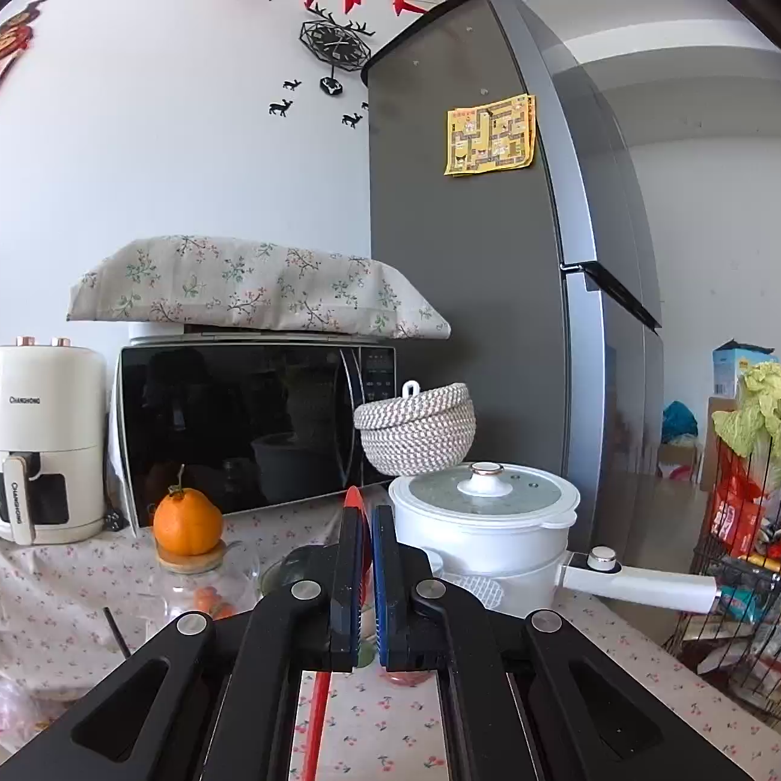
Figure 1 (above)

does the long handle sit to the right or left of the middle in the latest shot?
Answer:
right
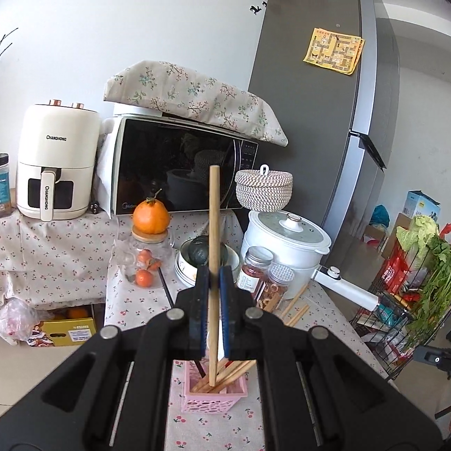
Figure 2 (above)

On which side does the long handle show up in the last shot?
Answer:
left
